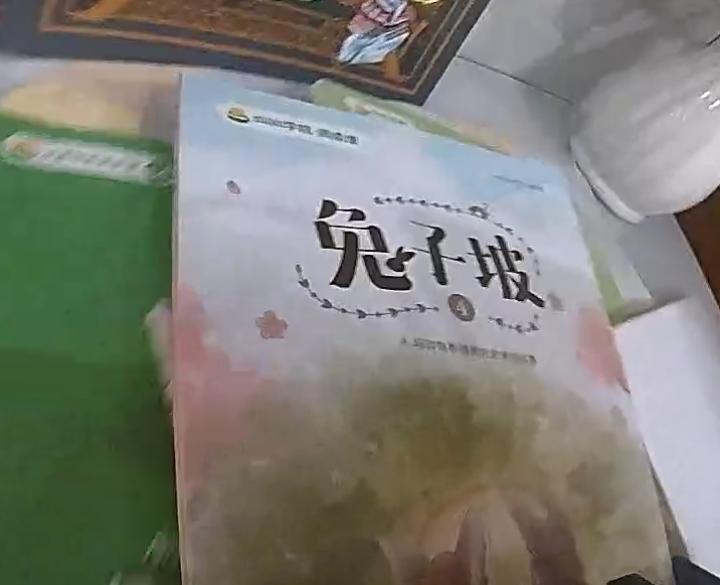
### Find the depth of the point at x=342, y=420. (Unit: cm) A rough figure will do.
16

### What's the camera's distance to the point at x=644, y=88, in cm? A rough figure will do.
35

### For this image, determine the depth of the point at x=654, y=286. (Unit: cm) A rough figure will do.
37

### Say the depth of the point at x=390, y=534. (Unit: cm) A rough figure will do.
15

